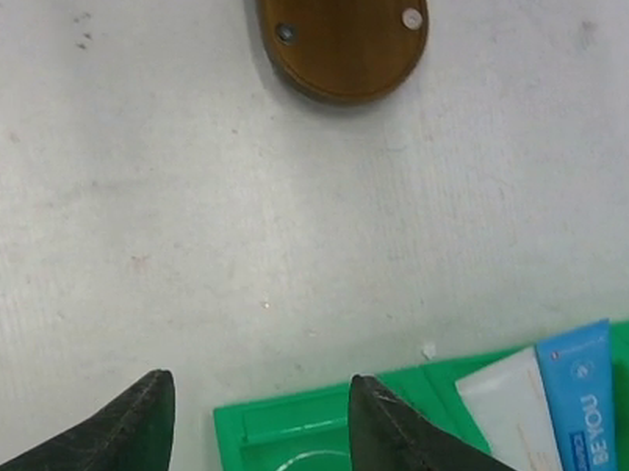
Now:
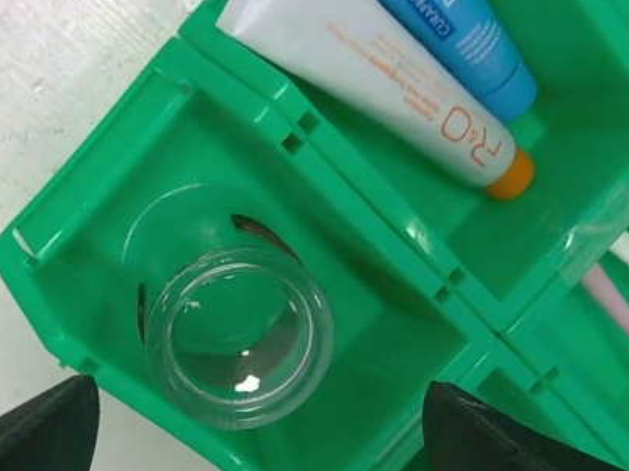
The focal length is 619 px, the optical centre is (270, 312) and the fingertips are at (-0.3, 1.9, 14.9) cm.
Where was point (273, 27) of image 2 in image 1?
[485, 403]
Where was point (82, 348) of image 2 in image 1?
out of view
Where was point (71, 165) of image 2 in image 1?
[300, 398]
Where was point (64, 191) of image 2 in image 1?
[288, 411]
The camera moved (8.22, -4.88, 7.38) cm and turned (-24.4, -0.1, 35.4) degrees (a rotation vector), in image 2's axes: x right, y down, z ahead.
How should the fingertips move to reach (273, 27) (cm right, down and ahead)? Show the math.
Same point in image 1: (485, 403)
Lens distortion: small
Corrected for the turn = (485, 403) rotated by (24.4, 0.1, -35.4) degrees = (432, -5)
Parallax in x = 432 - 273 = 159 px
Pixels from centre = 432 - 270 = 162 px
Depth = (focal length × move right - pixels from centre × move ahead) / parallax = (619 × 8.22 - 162 × 7.38) / 159 = (5088.18 - 1195.56) / 159 = 3892.62 / 159 = 24.5 cm
Right of the camera = (x - centre x) × depth / focal length = (273 - 270) × 24.5 / 619 = 0.1 cm
Down from the camera = (y - centre y) × depth / focal length = (27 - 312) × 24.5 / 619 = -11.3 cm
Offset = (right, down, depth) - fingertips = (0.1, -11.3, 24.5) - (-0.3, 1.9, 14.9) = (0.4, -13.2, 9.6) cm
Would the fingertips close on that exact spot? no
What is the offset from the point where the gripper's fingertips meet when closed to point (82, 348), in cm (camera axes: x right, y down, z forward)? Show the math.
Same point in image 1: out of view, so can't triangulate
Estimated depth ≈ 23.1 cm
Right of the camera = (x - centre x) × depth / focal length = (82 - 270) × 23.1 / 619 = -7.0 cm
Down from the camera = (y - centre y) × depth / focal length = (348 - 312) × 23.1 / 619 = 1.3 cm
Offset = (right, down, depth) - fingertips = (-7.0, 1.3, 23.1) - (-0.3, 1.9, 14.9) = (-6.7, -0.6, 8.2) cm
Would the fingertips close on that exact spot? no
